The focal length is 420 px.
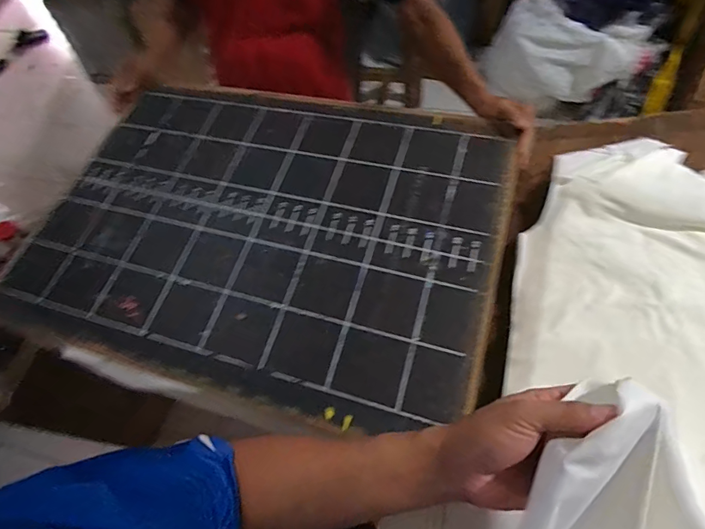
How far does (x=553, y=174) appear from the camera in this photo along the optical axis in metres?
0.90

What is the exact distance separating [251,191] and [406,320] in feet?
1.19

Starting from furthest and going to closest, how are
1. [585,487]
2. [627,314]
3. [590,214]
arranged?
[590,214], [627,314], [585,487]

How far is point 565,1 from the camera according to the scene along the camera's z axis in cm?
176.6

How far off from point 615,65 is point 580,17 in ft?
0.77

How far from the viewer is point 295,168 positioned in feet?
2.55

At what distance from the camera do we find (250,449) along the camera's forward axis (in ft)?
1.28

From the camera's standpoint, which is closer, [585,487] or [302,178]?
[585,487]

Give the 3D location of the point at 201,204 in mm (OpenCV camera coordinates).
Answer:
(-271, -106, 749)

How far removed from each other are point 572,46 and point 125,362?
2.02 meters

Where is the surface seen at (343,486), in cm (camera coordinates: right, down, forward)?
(-0.8, 18.4, 34.3)

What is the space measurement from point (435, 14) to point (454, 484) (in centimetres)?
80.0

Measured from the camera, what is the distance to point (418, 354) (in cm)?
58.9

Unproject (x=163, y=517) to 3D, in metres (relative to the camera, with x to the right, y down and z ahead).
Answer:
(-0.138, 0.184, 0.292)

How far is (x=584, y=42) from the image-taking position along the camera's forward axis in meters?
1.77

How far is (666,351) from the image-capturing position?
65.8 centimetres

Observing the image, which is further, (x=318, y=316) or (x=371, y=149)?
(x=371, y=149)

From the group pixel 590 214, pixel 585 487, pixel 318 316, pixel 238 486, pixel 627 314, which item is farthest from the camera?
pixel 590 214

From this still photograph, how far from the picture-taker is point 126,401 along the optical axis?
0.87 m

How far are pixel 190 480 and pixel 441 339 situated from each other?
1.250ft

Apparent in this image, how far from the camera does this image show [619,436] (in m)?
0.28

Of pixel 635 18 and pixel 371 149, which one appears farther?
pixel 635 18

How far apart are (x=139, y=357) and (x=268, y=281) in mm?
220
